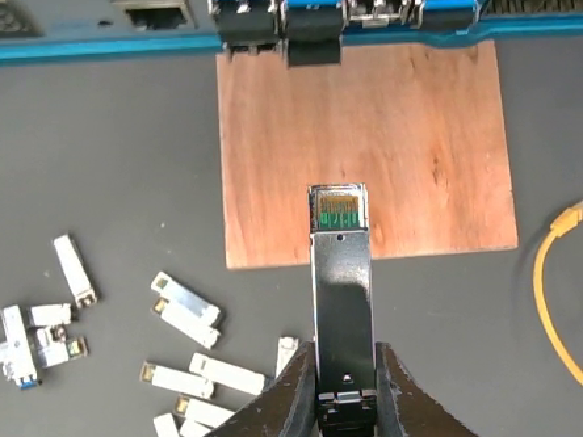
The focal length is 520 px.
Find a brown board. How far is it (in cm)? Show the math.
Location: (402, 120)
Edges: (222, 163), (505, 144)
Size in pixels = √((505 - 222)² + (163 - 144)²) = 284 px
Real size ≈ 21.9 cm
Depth = focal length × real size / size in pixels = 520 × 21.9 / 284 = 40.1 cm
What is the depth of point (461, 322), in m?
0.397
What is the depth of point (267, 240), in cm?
38.4
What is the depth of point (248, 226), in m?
0.384
